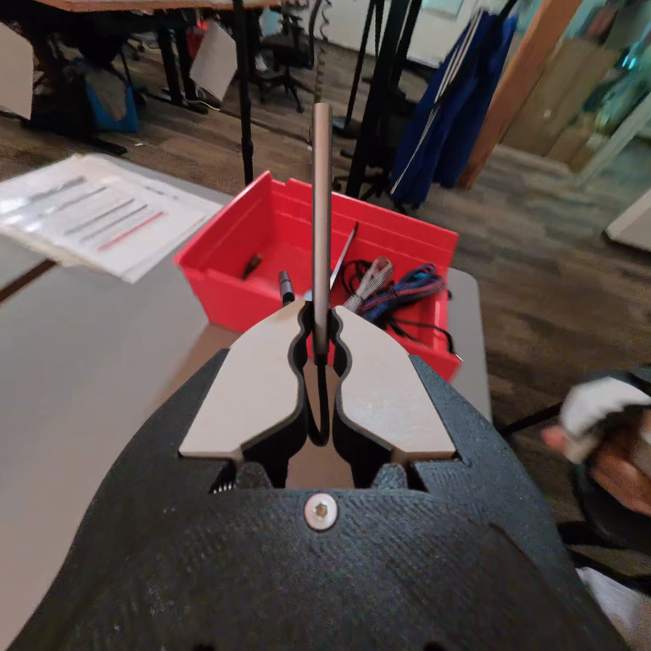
**Question:** The surface at column 116, row 127 or the surface at column 282, row 108, farther from camera? Answer in a sentence.
**Answer:** In terms of distance to the camera, between the surface at column 116, row 127 and the surface at column 282, row 108 the larger belongs to the surface at column 282, row 108.

**Question:** Depth to the surface at column 493, row 327, please. Answer in a sentence.
**Answer:** The distance between the lens and the surface at column 493, row 327 is 147 cm.

**Question:** How much more depth does the surface at column 440, row 112 have than the surface at column 398, row 386? Answer in a sentence.
**Answer:** The front-to-back separation from the surface at column 398, row 386 back to the surface at column 440, row 112 is 118 cm.

**Question:** depth of the surface at column 434, row 273
Answer in a sentence.
**Answer:** The distance from the camera to the surface at column 434, row 273 comes out to 38 cm.

**Question:** What distance is the surface at column 444, row 271 from the camera at? Answer in a sentence.
**Answer:** The range from the camera to the surface at column 444, row 271 is 40 cm.

**Question:** Give the 3D distance separating the surface at column 493, row 327 and the surface at column 116, row 127. Answer in a sentence.
**Answer:** The straight-line distance between the surface at column 493, row 327 and the surface at column 116, row 127 is 284 cm.

